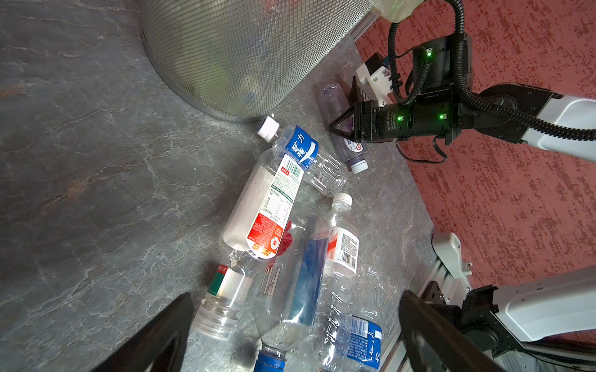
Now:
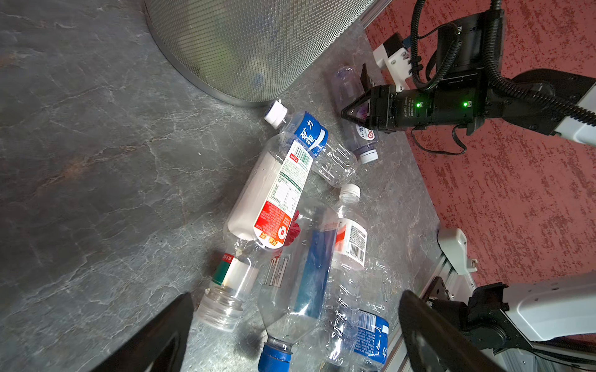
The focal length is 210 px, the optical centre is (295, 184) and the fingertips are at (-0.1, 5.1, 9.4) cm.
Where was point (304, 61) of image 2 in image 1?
[295, 77]
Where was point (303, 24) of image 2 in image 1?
[293, 44]
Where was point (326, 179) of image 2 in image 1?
[318, 188]
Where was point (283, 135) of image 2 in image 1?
[275, 148]
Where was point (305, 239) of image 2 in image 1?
[297, 249]
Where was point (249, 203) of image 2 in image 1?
[243, 215]
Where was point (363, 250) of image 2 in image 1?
[354, 257]
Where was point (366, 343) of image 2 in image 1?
[359, 349]
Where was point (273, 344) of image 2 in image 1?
[268, 352]
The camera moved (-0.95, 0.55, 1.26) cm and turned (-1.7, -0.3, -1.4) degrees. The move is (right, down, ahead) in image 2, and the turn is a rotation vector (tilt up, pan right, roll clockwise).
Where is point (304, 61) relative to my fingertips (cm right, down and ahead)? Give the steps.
In image 1: (295, 77)
Lens distortion: small, but non-square pixels can throw off triangulation
Estimated depth ≈ 26.8 cm
Right of the camera ≈ 1.1 cm
Down from the camera ≈ -14.7 cm
From the fingertips = (right, down, depth) − fingertips = (1.1, -14.7, 26.8) − (-0.1, 5.1, 9.4) = (1.2, -19.8, 17.4) cm
Between the fingers? no
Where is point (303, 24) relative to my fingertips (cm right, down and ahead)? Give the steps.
In image 1: (293, 44)
Lens distortion: small, but non-square pixels can throw off triangulation
Estimated depth ≈ 20.3 cm
Right of the camera ≈ 0.7 cm
Down from the camera ≈ -14.5 cm
From the fingertips = (right, down, depth) − fingertips = (0.7, -14.5, 20.3) − (-0.1, 5.1, 9.4) = (0.8, -19.6, 10.9) cm
Between the fingers? no
